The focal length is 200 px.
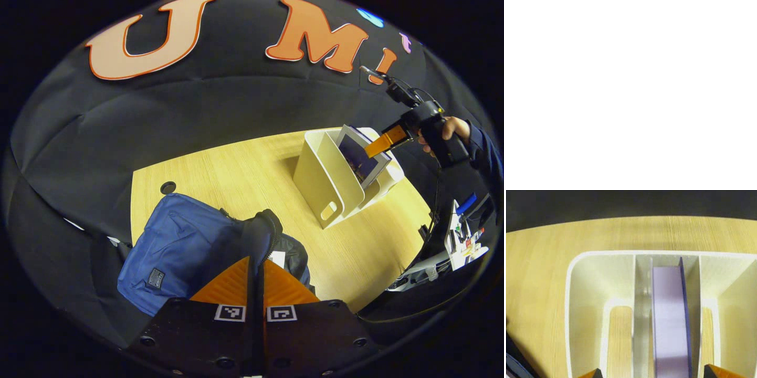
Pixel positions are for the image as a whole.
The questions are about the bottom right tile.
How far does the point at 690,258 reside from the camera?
24.3 centimetres

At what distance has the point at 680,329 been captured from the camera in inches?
5.75

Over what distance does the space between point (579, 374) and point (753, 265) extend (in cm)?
31.4

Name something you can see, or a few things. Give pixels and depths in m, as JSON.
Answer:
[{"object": "purple-covered book", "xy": [672, 333], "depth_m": 0.146}]

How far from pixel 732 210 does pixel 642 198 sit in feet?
0.75

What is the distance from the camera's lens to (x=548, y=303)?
0.44 m

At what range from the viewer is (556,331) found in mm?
408

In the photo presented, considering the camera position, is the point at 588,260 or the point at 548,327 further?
the point at 548,327

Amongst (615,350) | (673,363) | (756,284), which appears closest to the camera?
(673,363)

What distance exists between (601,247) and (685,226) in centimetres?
22.4

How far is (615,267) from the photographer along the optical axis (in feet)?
0.91

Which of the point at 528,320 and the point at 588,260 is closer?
the point at 588,260

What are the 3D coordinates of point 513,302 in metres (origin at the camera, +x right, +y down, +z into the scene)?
(-0.314, 0.054, 0.450)

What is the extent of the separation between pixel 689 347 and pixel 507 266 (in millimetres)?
564

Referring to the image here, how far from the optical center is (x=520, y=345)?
0.40m

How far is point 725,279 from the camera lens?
0.943 ft

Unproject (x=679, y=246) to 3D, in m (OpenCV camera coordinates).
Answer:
(0.115, -0.103, 0.452)

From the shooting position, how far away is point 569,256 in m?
0.48
